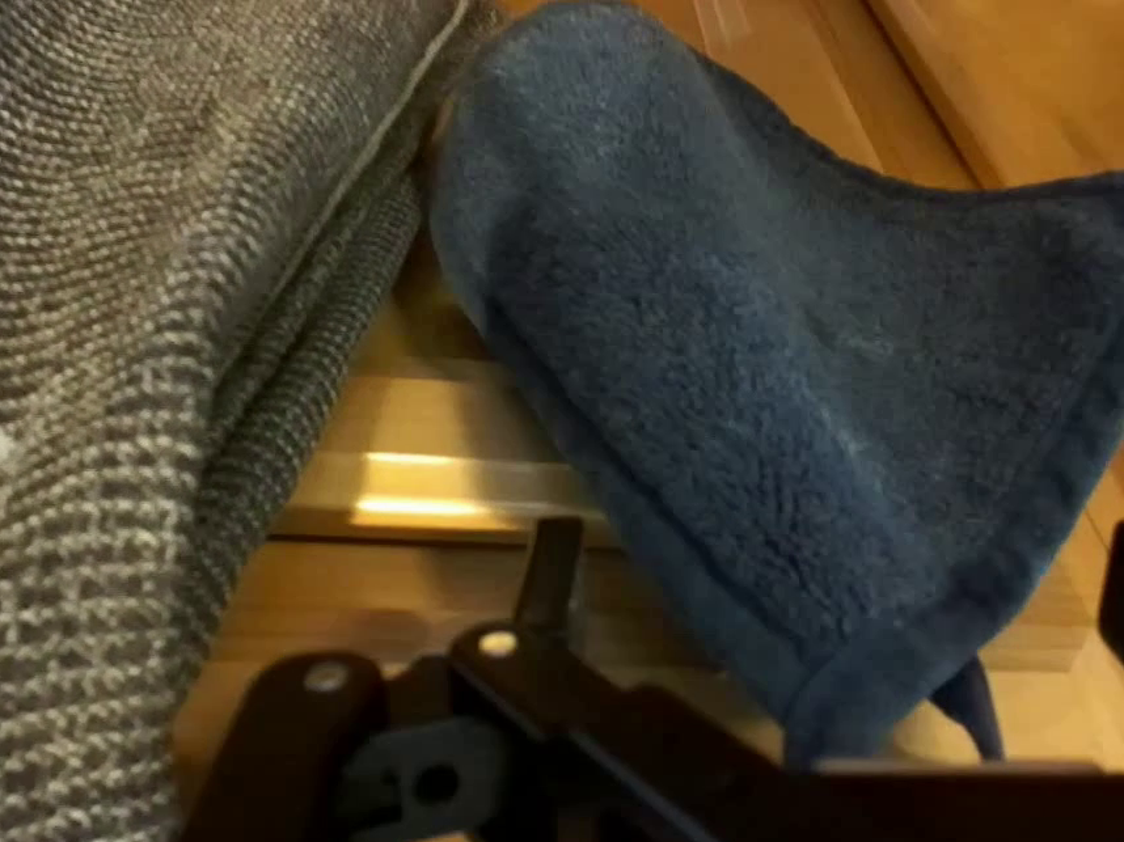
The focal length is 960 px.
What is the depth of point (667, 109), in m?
0.25
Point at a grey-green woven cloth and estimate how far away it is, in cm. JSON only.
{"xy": [85, 458], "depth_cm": 13.1}
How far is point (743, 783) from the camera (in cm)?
8.5
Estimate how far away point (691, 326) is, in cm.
19.4
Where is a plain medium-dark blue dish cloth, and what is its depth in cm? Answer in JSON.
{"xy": [795, 394], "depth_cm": 18.9}
